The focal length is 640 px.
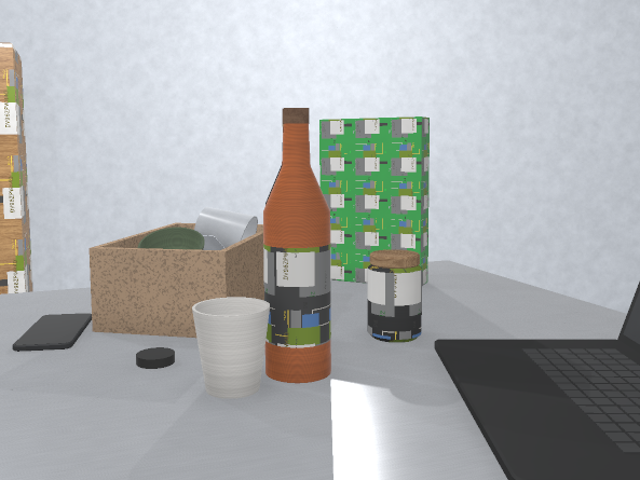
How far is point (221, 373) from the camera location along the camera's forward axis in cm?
66.2

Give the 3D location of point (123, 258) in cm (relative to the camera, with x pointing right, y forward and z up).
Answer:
(-27.2, 88.2, -2.6)

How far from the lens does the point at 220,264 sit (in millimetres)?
857

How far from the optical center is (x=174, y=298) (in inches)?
34.50

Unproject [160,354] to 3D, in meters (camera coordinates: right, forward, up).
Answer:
(-0.192, 0.774, -0.138)

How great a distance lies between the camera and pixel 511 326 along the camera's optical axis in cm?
93.6

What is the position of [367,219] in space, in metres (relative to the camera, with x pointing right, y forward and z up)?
(0.088, 1.205, 0.038)

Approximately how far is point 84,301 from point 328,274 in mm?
552

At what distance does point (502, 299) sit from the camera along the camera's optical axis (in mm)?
1097

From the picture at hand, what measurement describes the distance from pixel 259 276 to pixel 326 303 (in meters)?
0.321

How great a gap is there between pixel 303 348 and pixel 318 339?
0.020 m

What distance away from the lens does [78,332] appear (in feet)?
2.872

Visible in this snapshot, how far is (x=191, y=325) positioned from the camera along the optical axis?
2.878ft

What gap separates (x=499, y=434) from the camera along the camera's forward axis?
1.852ft

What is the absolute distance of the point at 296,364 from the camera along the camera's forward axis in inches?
27.95
